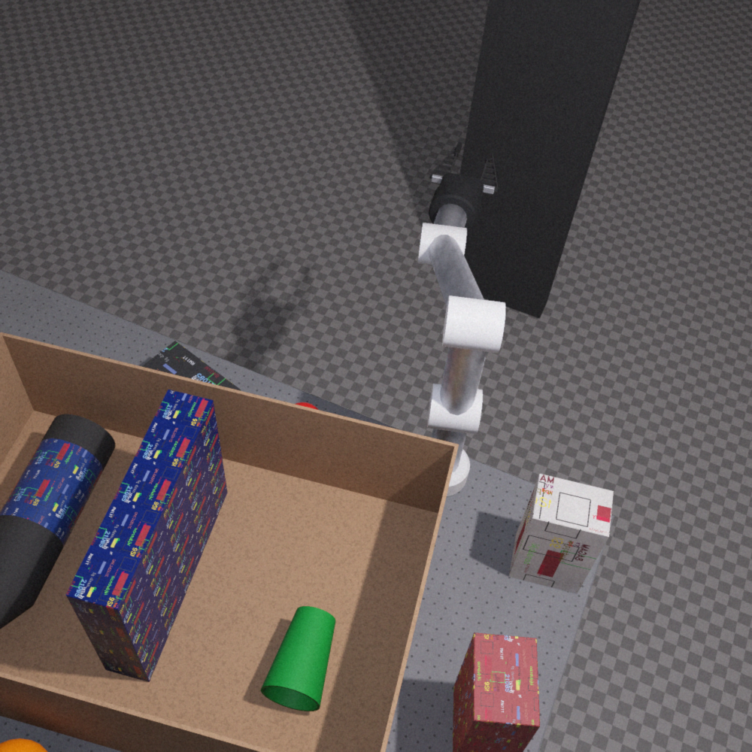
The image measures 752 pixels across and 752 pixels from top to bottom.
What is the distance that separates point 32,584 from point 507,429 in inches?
57.90

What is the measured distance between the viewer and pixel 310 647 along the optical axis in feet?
3.424

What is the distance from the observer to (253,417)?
1162 millimetres

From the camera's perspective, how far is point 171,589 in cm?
107.1

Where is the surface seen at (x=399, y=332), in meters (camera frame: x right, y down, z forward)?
(0.065, -0.119, 2.515)

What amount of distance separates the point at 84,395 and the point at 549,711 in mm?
719

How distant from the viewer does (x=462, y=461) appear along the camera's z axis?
124.6 cm

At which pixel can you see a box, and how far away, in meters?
(496, 695), 0.918 meters

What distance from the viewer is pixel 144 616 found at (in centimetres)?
99.2

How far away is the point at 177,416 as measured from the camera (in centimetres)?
104.7

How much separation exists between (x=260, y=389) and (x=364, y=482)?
0.234 m

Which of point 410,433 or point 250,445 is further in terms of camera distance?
point 250,445

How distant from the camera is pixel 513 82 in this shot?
2054 mm

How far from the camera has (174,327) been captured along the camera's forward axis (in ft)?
8.134

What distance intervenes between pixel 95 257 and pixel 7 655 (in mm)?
1718

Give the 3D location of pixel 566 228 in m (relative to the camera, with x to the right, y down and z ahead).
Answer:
(0.481, -0.373, 2.296)

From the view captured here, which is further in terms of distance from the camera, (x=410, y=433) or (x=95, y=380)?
(x=95, y=380)

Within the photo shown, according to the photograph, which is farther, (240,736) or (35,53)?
(35,53)
